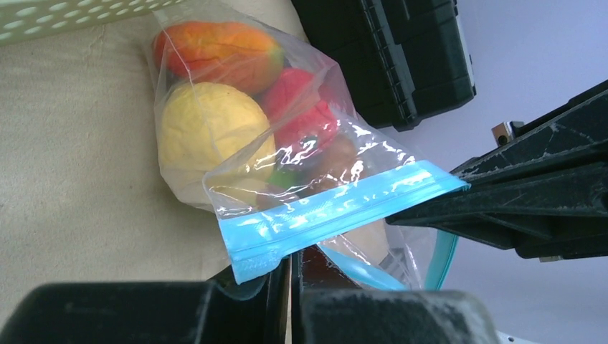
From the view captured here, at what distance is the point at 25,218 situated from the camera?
0.167 m

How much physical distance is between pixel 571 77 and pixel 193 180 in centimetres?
62.4

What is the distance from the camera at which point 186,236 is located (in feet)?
0.814

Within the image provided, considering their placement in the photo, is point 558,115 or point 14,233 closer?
point 558,115

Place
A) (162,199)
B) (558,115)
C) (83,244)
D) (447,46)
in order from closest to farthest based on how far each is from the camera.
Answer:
1. (558,115)
2. (83,244)
3. (162,199)
4. (447,46)

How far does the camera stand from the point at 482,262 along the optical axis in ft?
1.984

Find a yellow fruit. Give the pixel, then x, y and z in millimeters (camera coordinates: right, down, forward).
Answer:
[207, 129], at (-60, -27, 186)

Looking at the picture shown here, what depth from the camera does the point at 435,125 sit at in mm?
625

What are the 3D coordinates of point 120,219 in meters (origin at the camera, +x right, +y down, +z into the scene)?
(-0.127, 0.031, 0.208)

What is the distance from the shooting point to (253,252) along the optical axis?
89mm

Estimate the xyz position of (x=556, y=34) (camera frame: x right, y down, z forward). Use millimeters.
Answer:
(416, -233, 514)

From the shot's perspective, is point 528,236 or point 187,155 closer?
point 528,236

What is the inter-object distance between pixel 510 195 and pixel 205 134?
0.522 feet

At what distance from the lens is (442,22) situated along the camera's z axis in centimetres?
40.8

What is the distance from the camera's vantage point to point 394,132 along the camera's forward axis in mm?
668

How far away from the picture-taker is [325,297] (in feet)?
0.107

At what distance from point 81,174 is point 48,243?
44mm

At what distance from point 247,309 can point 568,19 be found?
69.2 cm
